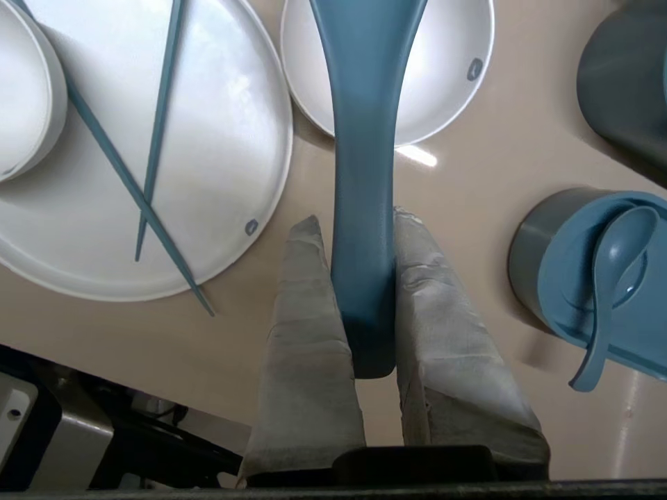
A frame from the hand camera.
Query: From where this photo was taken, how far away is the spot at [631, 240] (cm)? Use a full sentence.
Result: Looking through the camera, the spot at [631, 240] is about 32.7 centimeters away.
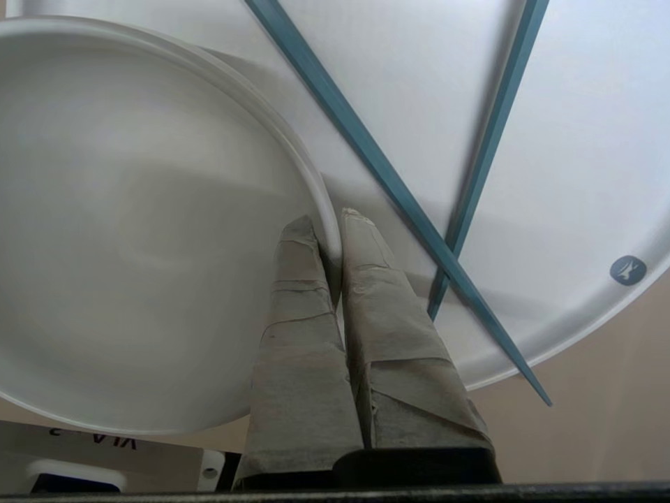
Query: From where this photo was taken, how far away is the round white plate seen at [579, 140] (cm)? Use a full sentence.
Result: Looking through the camera, the round white plate seen at [579, 140] is about 16.9 centimeters away.
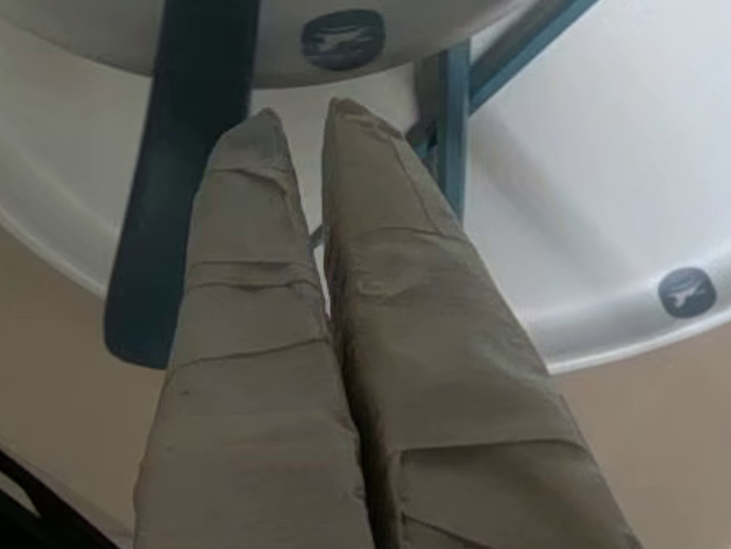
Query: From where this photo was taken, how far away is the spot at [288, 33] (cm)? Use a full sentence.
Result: Looking through the camera, the spot at [288, 33] is about 14.4 centimeters away.
